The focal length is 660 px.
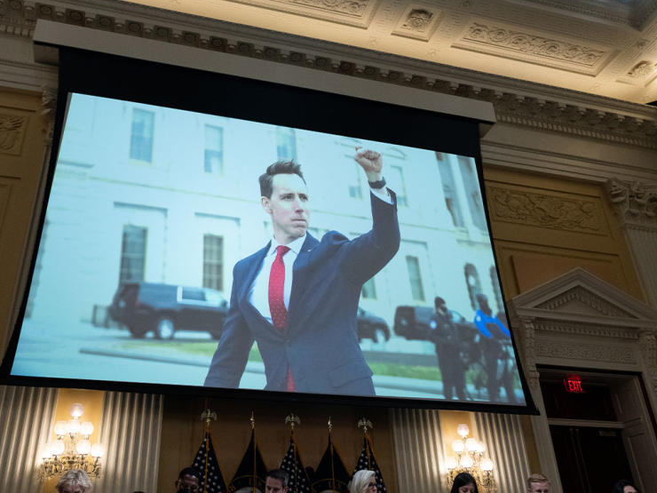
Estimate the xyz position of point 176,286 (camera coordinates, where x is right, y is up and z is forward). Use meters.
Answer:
(-1.47, -0.38, 6.23)

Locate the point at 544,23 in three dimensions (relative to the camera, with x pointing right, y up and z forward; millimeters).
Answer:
(2909, 3030, 9172)

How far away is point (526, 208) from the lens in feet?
29.9

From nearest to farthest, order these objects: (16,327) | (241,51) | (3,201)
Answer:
(16,327) → (3,201) → (241,51)

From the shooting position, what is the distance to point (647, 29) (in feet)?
30.7

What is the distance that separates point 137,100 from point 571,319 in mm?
5740

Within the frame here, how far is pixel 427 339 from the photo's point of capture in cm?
702

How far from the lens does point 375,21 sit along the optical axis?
8.92 meters

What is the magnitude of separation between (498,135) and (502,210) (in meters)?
1.15

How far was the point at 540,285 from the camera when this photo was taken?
27.2 feet

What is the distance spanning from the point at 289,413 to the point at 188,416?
0.99m

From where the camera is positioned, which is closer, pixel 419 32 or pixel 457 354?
pixel 457 354

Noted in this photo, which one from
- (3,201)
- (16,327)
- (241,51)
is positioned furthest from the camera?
(241,51)

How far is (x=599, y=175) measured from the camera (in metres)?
9.70

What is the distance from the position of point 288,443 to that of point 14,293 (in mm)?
3033

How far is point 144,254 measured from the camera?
6.30 m

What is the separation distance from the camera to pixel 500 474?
6.99 metres

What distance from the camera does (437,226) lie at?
25.3 ft

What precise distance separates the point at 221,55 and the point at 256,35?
0.60 meters

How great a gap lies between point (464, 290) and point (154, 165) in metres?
3.66

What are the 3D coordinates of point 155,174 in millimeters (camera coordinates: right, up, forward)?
(-1817, 756, 6741)

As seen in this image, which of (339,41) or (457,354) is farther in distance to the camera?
(339,41)

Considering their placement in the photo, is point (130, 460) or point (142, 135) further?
point (142, 135)
